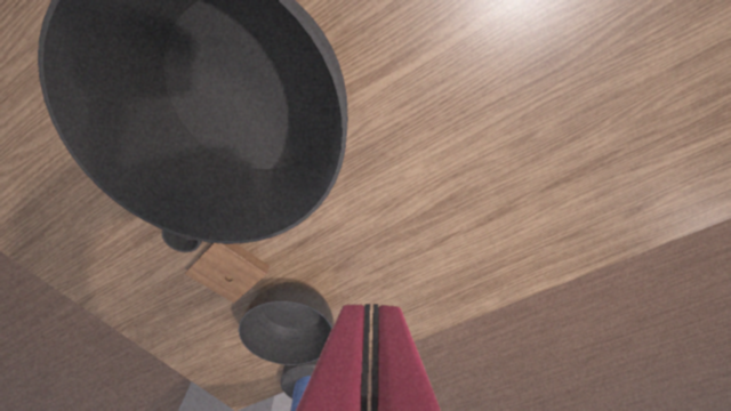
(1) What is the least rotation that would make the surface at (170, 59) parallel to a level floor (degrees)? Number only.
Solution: 1
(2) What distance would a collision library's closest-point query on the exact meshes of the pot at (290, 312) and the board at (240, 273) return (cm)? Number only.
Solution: 1
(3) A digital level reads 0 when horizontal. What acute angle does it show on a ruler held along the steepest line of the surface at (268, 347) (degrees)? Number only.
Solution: 80
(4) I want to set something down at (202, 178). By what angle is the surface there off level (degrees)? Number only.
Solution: 83
